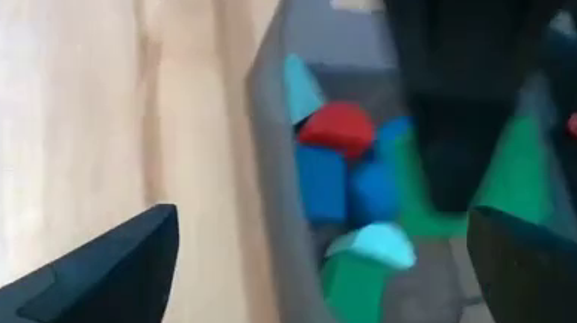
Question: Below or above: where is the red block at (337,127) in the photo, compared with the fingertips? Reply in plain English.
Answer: The red block at (337,127) appears above the fingertips in the photo.

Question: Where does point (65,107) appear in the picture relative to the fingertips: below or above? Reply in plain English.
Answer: In the picture, point (65,107) is above the fingertips.

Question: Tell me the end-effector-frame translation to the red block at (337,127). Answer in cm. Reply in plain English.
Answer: Measured from the fingertips in the end effector's frame, the red block at (337,127) lies 2.1 cm to the right, 2.3 cm down and 15.6 cm forward.

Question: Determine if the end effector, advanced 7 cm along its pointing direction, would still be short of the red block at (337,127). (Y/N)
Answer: Y.

